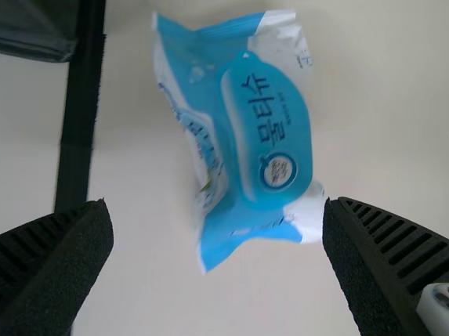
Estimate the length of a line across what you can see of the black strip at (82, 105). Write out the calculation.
True size ~ 1.8 cm
Edges: (65, 104), (96, 107)
Size in pixels = sqrt((96 - 65)**2 + (107 - 104)**2) = 31 px
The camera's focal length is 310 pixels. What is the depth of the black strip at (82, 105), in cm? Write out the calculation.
Depth = focal length * true size / size in pixels = 310 * 1.8 / 31 = 18.0 cm
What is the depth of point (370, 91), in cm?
22.8
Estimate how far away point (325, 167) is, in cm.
22.1
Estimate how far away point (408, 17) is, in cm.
23.3
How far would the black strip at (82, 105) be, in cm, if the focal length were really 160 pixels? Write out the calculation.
Depth = focal length * true size / size in pixels = 160 * 1.8 / 31 = 9.3 cm
